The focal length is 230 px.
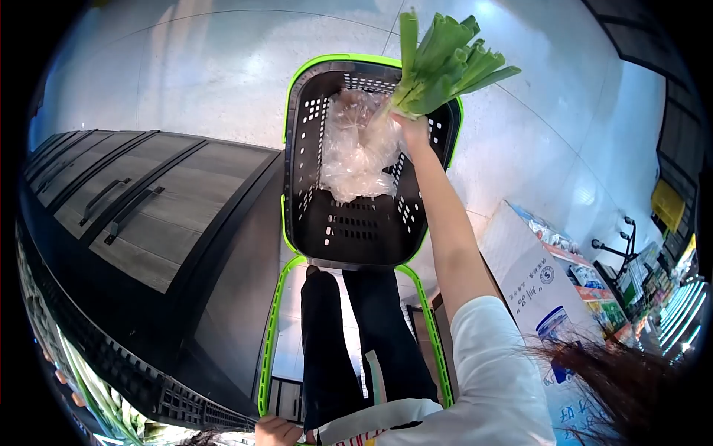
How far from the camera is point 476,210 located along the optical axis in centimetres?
103.2

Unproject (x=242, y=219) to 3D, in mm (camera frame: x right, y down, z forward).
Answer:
(-296, -12, 495)

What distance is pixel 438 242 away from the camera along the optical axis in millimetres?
371

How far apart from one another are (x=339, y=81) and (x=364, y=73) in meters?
0.288

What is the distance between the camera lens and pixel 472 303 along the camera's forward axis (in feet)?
0.871

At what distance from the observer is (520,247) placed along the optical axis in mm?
819

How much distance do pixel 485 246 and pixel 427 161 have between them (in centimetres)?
84.2

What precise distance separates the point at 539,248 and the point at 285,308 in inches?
59.91

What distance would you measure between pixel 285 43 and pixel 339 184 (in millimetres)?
575

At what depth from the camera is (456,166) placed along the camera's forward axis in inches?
35.30

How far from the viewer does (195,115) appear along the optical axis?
70.7 cm

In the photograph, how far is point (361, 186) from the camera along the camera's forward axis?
28.96 inches

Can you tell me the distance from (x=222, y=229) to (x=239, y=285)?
0.551 ft

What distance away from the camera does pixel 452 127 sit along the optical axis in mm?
435

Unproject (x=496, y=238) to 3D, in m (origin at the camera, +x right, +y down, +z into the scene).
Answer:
(0.637, 0.067, 0.979)

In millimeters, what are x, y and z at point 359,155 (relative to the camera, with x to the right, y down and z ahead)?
(-18, -221, 712)

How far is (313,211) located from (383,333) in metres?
0.405

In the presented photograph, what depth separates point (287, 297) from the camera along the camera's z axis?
1380 mm
